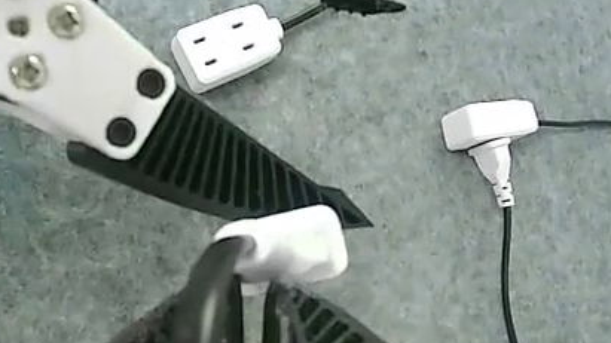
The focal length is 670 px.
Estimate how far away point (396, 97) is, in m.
0.381
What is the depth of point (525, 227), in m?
0.399
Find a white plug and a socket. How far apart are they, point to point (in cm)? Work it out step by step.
White plug: at (290, 247), depth ≈ 11.9 cm
Socket: at (228, 45), depth ≈ 32.8 cm
Offset across the image ≈ 8.8 cm
Depth offset = 32.8 - 11.9 = 20.9 cm
Distance = √(offset across the image² + depth offset²) = √(8.8² + 20.9²) = 22.7 cm
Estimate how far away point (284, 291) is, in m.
0.121
